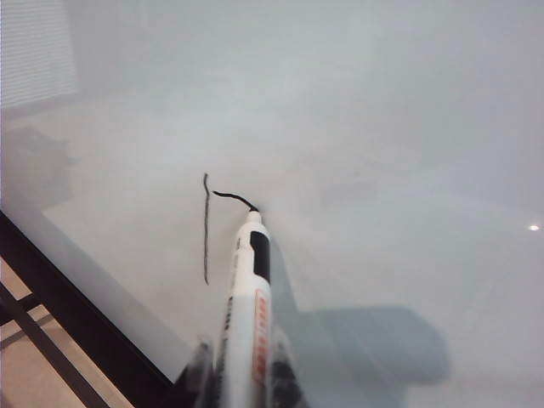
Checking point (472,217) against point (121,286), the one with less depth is point (472,217).
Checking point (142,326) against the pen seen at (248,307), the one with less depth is the pen seen at (248,307).
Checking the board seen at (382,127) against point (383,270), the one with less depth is the board seen at (382,127).
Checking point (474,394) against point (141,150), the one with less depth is point (474,394).
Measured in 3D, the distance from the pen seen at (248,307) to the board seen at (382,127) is 0.073 m.
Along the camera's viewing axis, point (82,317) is 0.430 m out.
